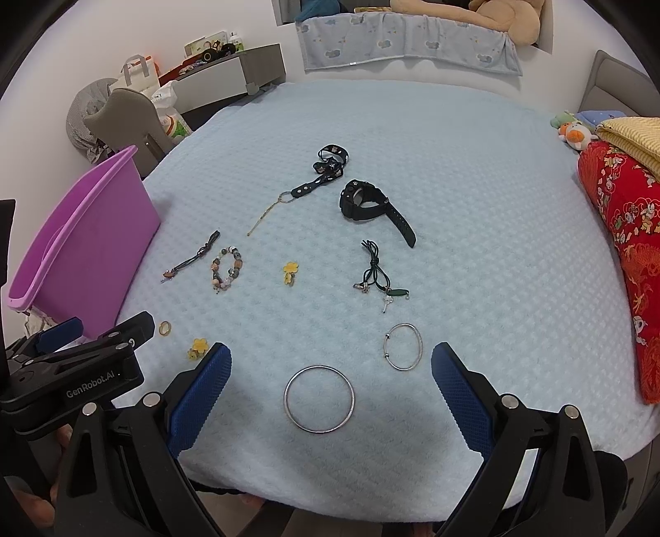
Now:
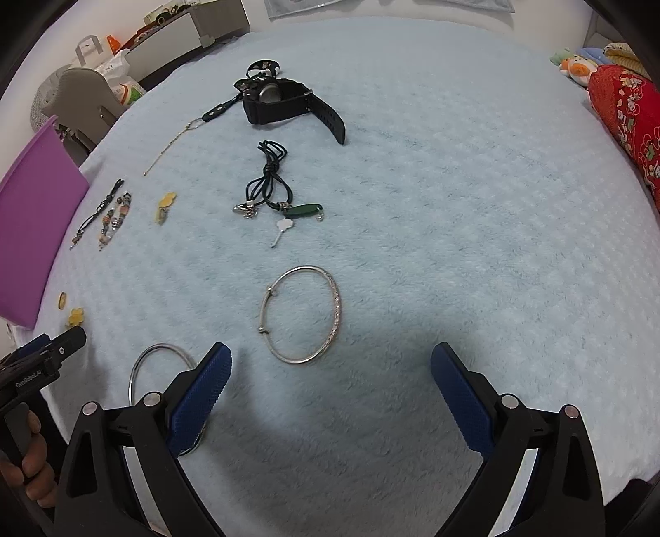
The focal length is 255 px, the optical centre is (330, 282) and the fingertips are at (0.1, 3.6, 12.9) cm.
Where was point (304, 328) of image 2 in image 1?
[405, 354]
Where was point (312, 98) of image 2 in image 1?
[390, 207]
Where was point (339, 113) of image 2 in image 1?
[409, 223]
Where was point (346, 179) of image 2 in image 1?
[417, 274]
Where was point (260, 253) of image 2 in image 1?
[376, 315]
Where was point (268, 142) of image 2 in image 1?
[369, 242]
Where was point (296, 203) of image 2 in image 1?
[392, 287]
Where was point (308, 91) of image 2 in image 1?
[386, 199]
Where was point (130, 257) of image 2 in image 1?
[264, 306]
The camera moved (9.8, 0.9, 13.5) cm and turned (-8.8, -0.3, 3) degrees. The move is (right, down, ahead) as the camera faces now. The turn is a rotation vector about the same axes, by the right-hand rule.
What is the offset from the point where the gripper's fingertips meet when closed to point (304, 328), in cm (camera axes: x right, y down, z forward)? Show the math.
Same point in image 1: (405, 354)
Lens distortion: too large to triangulate
Estimated depth ≈ 12.7 cm
Right of the camera = (x − centre x) × depth / focal length = (304 − 330) × 12.7 / 255 = -1.3 cm
Down from the camera = (y − centre y) × depth / focal length = (328 − 282) × 12.7 / 255 = 2.3 cm
From the fingertips = (right, down, depth) − fingertips = (-1.3, 2.3, 12.7) − (0.1, 3.6, 12.9) = (-1.4, -1.3, -0.2) cm
Is that point where the fingertips would close? maybe
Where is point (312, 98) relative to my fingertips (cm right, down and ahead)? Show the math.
Same point in image 1: (390, 207)
Lens distortion: too large to triangulate
Estimated depth ≈ 19.7 cm
Right of the camera ≈ -1.8 cm
Down from the camera ≈ -17.8 cm
From the fingertips = (right, down, depth) − fingertips = (-1.8, -17.8, 19.7) − (0.1, 3.6, 12.9) = (-1.9, -21.4, 6.8) cm
Is that point where the fingertips would close? no
